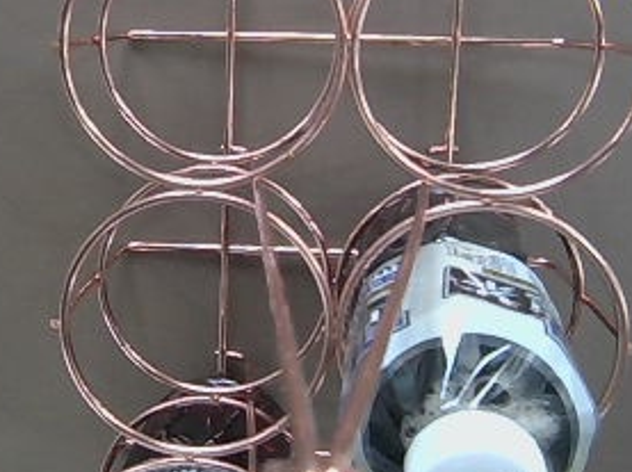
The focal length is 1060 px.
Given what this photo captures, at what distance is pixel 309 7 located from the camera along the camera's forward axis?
1.379 feet

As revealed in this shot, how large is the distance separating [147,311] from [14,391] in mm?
68

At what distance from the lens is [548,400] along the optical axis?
0.862ft

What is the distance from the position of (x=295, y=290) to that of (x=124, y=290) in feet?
0.234

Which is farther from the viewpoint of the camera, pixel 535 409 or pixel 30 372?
pixel 30 372

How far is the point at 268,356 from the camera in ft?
1.467

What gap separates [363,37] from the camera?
0.421m

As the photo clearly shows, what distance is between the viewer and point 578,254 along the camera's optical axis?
439mm

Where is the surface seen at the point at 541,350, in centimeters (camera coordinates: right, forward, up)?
(5.4, 26.8, -2.8)

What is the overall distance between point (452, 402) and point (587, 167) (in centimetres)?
18.7

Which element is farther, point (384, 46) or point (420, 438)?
point (384, 46)

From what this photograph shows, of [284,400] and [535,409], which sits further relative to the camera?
[284,400]

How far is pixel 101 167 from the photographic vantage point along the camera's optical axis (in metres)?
0.428

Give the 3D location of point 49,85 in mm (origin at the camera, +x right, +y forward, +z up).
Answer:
(-108, 420, 61)

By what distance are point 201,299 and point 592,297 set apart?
6.26 inches

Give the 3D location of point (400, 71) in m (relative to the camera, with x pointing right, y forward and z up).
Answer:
(0.033, 0.428, 0.065)

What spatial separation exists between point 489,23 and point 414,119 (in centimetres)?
4.7

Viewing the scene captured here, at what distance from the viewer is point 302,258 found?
43.8 cm

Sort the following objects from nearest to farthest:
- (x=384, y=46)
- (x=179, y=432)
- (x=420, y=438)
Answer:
(x=420, y=438)
(x=179, y=432)
(x=384, y=46)

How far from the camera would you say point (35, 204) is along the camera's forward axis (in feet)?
1.410

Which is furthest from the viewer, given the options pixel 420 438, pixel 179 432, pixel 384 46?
pixel 384 46

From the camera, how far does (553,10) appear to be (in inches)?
16.78

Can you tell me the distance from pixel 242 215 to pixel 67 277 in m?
0.078
